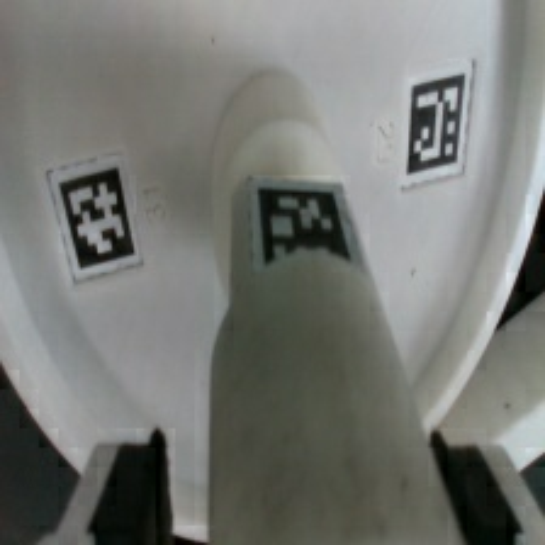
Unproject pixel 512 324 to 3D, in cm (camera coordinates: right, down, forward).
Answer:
(11.2, 1.5, 18.2)

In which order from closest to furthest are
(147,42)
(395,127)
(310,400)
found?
(310,400), (147,42), (395,127)

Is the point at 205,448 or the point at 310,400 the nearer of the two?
the point at 310,400

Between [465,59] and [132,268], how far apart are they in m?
0.133

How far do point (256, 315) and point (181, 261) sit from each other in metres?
0.078

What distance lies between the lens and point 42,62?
122 mm

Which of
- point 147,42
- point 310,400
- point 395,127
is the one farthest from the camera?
point 395,127

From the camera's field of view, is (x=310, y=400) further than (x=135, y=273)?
No

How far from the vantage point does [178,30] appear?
0.410 feet

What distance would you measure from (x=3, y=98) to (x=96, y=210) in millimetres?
33

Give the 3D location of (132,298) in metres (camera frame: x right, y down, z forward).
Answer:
(-0.057, 0.007, 0.152)

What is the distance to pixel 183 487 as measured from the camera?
0.592ft

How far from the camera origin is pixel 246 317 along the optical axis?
0.081 m

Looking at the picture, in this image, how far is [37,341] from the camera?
5.66 inches

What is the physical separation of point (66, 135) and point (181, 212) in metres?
0.040

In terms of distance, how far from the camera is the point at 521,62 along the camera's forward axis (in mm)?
144

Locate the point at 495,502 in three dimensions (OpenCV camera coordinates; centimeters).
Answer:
(4.2, 2.5, 7.3)

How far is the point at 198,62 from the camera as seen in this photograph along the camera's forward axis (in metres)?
0.129

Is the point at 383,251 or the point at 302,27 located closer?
the point at 302,27

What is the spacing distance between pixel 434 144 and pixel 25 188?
5.90 inches

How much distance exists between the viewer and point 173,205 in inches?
5.62

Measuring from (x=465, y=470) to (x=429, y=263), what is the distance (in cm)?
9.7

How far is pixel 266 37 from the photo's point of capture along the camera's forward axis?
5.11 inches
